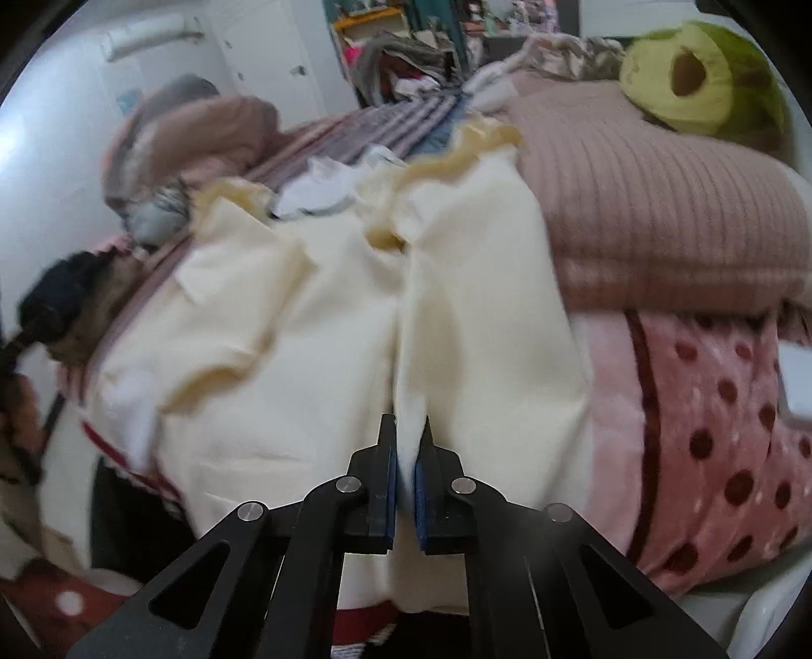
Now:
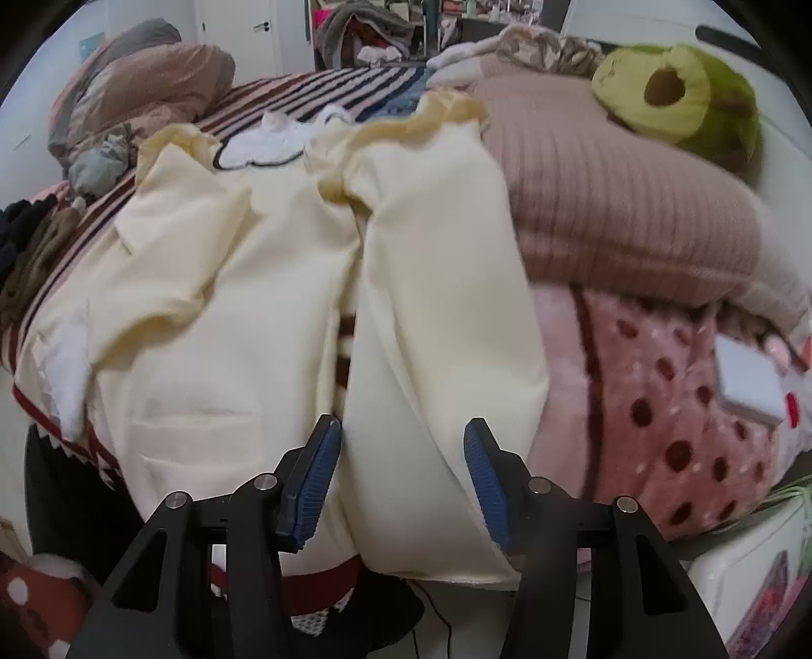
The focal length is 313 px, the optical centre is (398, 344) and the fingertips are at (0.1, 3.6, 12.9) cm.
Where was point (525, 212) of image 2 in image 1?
[568, 239]
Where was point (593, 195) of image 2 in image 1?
[635, 210]
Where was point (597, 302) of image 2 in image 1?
[654, 326]
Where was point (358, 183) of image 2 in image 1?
[404, 226]
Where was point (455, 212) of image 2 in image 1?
[496, 249]
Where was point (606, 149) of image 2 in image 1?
[643, 154]
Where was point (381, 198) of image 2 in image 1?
[425, 240]
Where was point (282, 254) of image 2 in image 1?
[336, 304]
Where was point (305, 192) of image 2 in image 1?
[356, 239]
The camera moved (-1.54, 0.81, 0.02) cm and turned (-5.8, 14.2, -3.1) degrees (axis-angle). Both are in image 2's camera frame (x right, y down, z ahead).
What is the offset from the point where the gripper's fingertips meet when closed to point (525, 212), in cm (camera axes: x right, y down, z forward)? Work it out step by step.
Match in image 1: (568, 239)
Lens distortion: too large to triangulate
Depth by eye ≈ 16.8 cm
Right of the camera ≈ 7.7 cm
Down from the camera ≈ -8.1 cm
Offset = (right, down, depth) - fingertips = (7.7, -8.1, 16.8) - (0.1, 3.6, 12.9) = (7.6, -11.7, 3.9) cm
Between the fingers? no
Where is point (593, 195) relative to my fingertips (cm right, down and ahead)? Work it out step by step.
Match in image 1: (635, 210)
Lens distortion: too large to triangulate
Depth by eye ≈ 15.1 cm
Right of the camera ≈ 12.1 cm
Down from the camera ≈ -9.3 cm
Offset = (right, down, depth) - fingertips = (12.1, -9.3, 15.1) - (0.1, 3.6, 12.9) = (12.0, -12.9, 2.2) cm
Between the fingers? no
